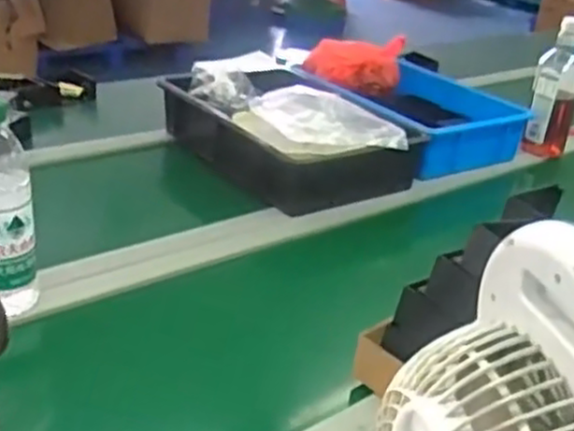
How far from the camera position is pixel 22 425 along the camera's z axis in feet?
2.790

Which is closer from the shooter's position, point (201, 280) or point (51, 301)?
point (51, 301)

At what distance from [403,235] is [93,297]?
54.0 cm

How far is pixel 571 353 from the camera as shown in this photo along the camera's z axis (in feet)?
1.299

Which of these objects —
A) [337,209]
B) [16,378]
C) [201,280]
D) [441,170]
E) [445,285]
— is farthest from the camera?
[441,170]

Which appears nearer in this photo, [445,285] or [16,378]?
[445,285]

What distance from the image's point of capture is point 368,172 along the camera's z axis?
1.118 m

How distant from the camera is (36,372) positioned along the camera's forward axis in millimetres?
840

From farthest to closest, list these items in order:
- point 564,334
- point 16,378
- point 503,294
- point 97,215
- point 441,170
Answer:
point 97,215 > point 441,170 > point 16,378 > point 503,294 > point 564,334

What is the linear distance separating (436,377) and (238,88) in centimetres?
95.0

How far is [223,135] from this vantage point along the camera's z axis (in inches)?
44.59

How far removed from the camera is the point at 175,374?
3.372 ft

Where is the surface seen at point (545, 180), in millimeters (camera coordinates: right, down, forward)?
(484, -65, 1363)

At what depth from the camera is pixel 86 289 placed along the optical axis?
2.794 ft

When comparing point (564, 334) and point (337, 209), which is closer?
point (564, 334)

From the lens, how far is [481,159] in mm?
1283

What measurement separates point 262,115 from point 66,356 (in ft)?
1.666

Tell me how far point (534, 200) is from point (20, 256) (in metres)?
0.526

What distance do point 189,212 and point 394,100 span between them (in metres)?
0.465

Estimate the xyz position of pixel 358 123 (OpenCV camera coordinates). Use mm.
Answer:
(107, -137, 1110)

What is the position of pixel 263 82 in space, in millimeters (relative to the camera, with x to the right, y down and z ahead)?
(-42, -238, 1344)

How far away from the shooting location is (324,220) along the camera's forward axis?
1.096 meters

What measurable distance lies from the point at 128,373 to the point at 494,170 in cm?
70.7
